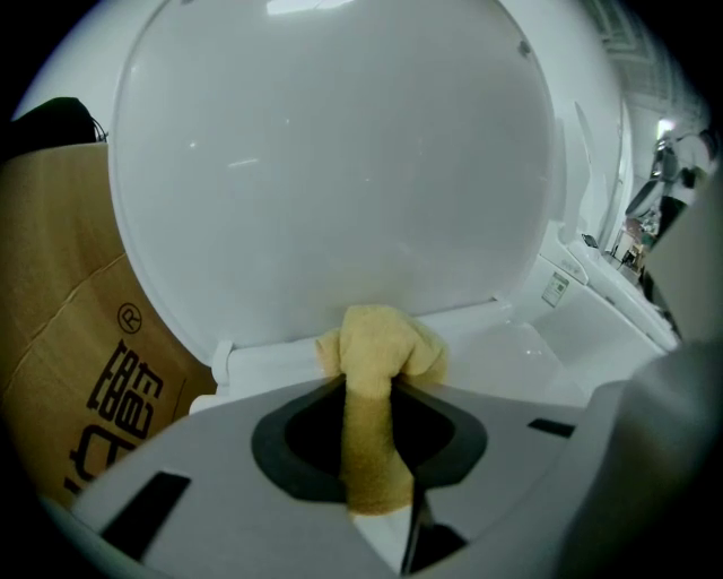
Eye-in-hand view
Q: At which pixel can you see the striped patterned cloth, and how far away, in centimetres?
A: I can't find the striped patterned cloth in this picture.
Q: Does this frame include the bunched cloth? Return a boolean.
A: True
